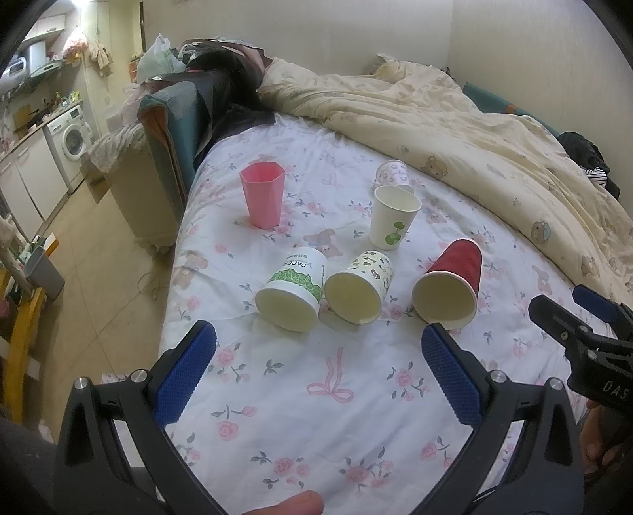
With view-space z negative in front of the camera, would the green-leaf paper cup at (292, 293) or the pink plastic cup at (261, 194) have a z of smaller magnitude? Choose the green-leaf paper cup at (292, 293) or the pink plastic cup at (261, 194).
A: the pink plastic cup
B: the green-leaf paper cup
-> B
If the photo were a map with north at the top, would the cartoon-print cup at (360, 285) be south of the small pink-print cup at (391, 173)?
A: no
B: yes
-> B
If the image were displayed upside down on a monitor, which of the green-leaf paper cup at (292, 293) or the small pink-print cup at (391, 173) would a viewer see further down the screen?
A: the small pink-print cup
B: the green-leaf paper cup
-> A
Which of the small pink-print cup at (391, 173) or the cartoon-print cup at (360, 285) could a straight wire from the camera reach only using the longer length?
A: the small pink-print cup
B: the cartoon-print cup
-> A
Trading the positions of the green sprout and the green-leaf paper cup at (292, 293), which of them, the green-leaf paper cup at (292, 293) or the green sprout, moves to the right?
A: the green sprout
B: the green-leaf paper cup
-> B
If the green sprout and the green-leaf paper cup at (292, 293) swapped places, which way would the green sprout have to move across the image, left or right?
A: right
B: left
-> B
